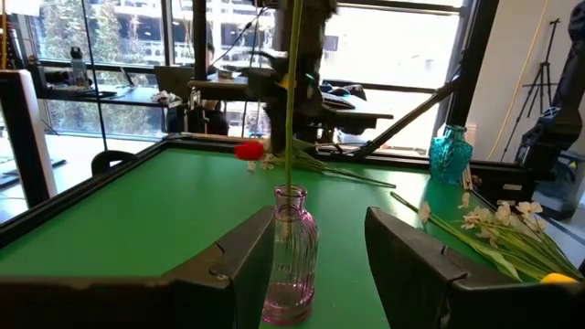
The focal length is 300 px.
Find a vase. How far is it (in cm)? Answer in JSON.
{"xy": [452, 150], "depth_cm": 66.8}
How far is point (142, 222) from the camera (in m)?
0.431
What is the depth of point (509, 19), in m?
2.946
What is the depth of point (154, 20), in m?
2.915
